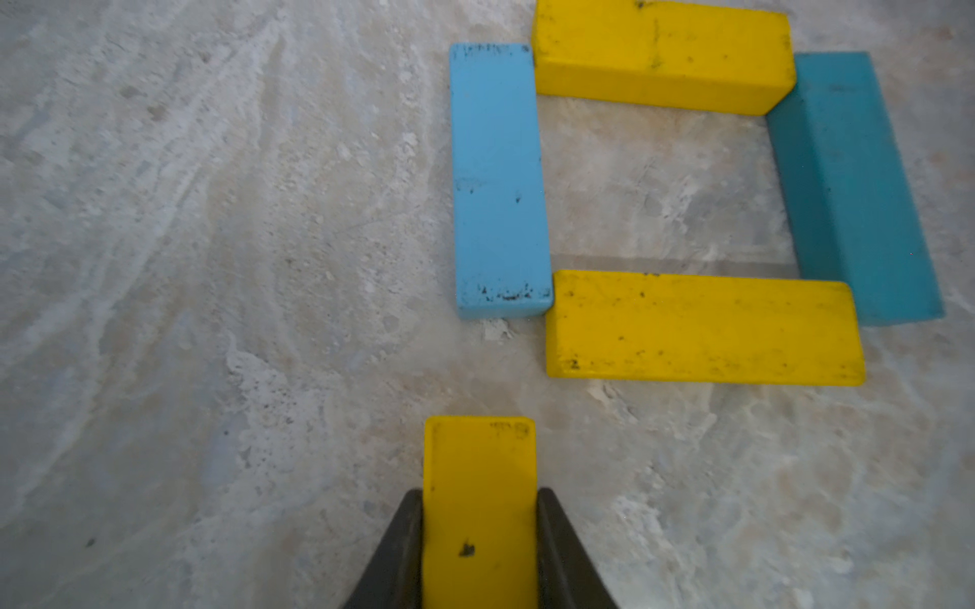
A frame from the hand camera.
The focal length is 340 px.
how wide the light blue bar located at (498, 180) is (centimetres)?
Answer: 2.8 centimetres
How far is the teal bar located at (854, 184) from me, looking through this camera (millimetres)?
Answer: 111 millimetres
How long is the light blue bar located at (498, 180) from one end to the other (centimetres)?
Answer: 8.7 centimetres
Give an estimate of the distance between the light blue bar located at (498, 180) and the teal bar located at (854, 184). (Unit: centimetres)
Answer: 11.6 centimetres
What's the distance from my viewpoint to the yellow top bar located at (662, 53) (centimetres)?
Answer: 11.7 centimetres
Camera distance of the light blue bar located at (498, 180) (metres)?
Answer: 0.107 metres
